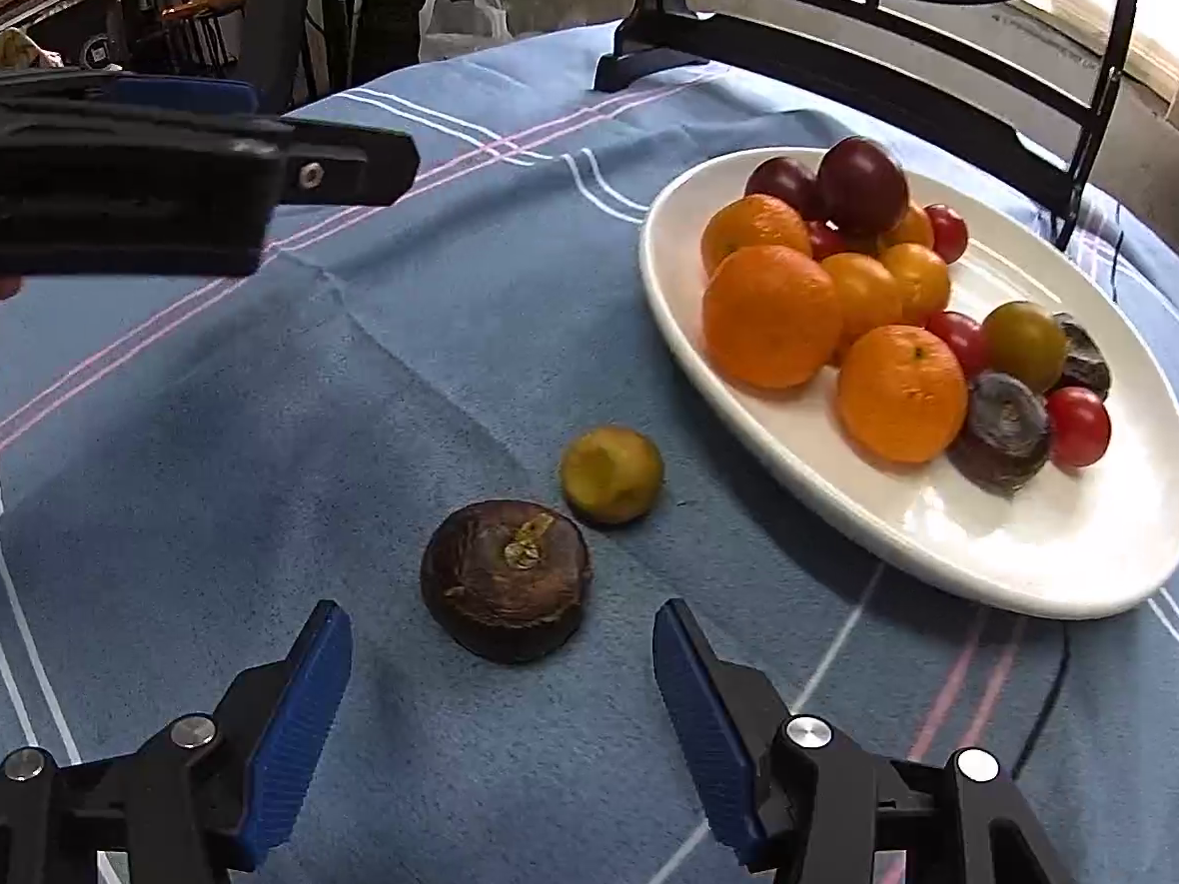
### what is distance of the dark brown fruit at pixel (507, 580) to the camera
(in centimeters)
14.0 centimeters

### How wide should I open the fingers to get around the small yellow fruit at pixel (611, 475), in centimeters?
2.8 centimeters

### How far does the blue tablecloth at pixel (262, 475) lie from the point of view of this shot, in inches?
7.3 inches

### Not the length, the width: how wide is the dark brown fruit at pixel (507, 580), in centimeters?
4.0 centimeters

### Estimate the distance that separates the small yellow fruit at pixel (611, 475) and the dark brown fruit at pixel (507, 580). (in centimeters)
4.1 centimeters

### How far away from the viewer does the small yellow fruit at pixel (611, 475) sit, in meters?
0.159 meters

